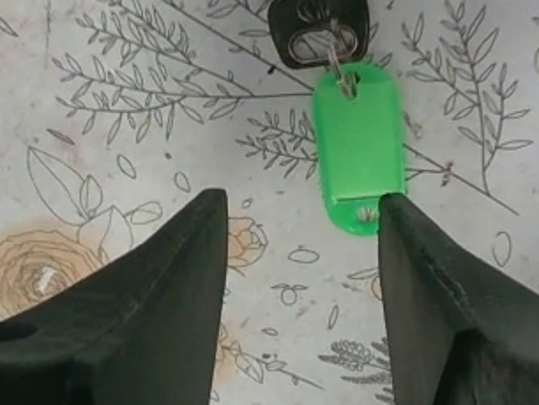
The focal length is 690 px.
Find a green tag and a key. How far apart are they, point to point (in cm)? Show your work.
Green tag: at (356, 129), depth: about 17.0 cm
Key: at (317, 9), depth: about 16.2 cm
Gap across the image: about 3.0 cm
Depth gap = 17.0 - 16.2 = 0.8 cm
Total distance = sqrt(gap across the image^2 + depth gap^2) = sqrt(3.0^2 + 0.8^2) = 3.1 cm
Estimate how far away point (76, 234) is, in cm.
19.3
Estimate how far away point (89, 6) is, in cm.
17.1
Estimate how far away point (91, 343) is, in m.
0.070
